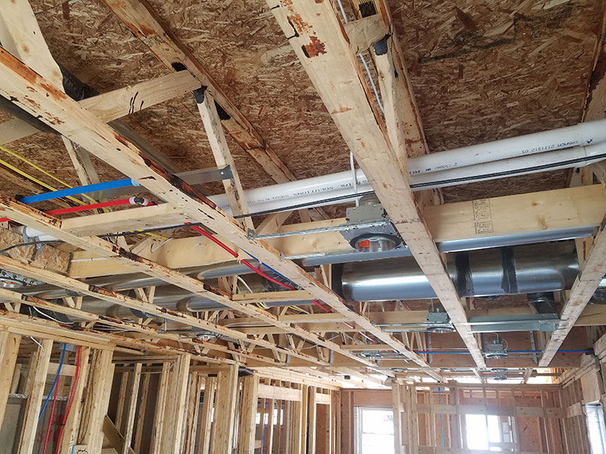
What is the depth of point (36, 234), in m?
2.330
